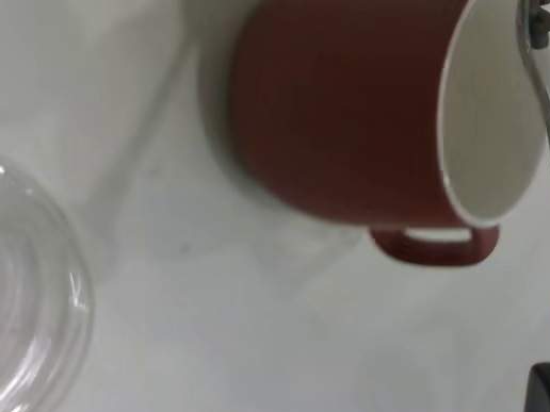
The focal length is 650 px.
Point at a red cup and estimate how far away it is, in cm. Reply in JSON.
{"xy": [385, 116], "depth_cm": 18.5}
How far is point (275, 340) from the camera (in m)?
0.280
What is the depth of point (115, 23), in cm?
19.8
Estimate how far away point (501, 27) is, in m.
0.207
